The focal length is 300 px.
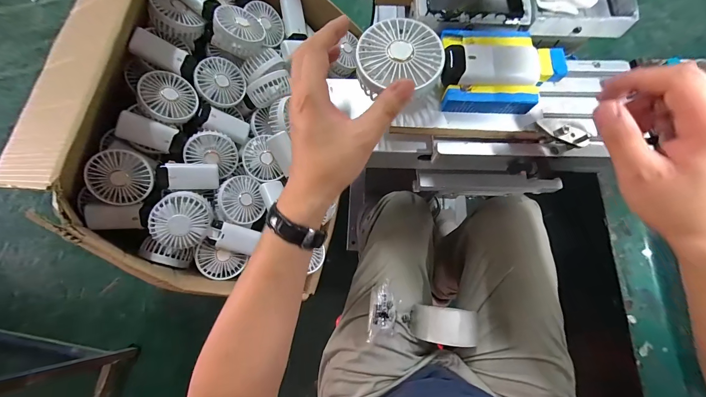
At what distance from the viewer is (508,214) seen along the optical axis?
46.4 cm

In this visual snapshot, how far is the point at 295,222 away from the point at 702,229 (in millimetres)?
330

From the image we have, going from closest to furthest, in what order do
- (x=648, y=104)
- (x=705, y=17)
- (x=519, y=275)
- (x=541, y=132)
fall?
(x=648, y=104)
(x=541, y=132)
(x=519, y=275)
(x=705, y=17)

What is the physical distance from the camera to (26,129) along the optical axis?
0.48 m

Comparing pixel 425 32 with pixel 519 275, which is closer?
pixel 425 32

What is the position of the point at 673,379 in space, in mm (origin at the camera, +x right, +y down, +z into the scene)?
(494, 280, 459)

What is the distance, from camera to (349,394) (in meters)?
0.44

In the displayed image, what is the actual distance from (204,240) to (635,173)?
55.4cm

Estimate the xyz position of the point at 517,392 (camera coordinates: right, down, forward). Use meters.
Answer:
(0.240, 0.282, 0.434)

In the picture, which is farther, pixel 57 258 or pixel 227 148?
pixel 57 258

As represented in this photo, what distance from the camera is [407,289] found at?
0.51 m

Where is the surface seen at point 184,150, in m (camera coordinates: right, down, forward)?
(-0.295, -0.084, 0.522)

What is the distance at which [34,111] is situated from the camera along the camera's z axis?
498mm

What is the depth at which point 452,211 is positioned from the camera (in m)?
0.98

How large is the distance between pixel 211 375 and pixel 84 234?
10.24 inches

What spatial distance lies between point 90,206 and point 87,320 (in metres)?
0.75

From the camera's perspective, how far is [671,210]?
236 millimetres

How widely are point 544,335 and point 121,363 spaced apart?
121.5cm

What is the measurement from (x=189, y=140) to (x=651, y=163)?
595mm

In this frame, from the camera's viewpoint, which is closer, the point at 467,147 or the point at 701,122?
the point at 701,122

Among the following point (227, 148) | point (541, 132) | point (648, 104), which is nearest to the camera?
point (648, 104)

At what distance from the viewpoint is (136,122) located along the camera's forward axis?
48.6cm

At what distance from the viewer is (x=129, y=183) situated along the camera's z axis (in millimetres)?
484
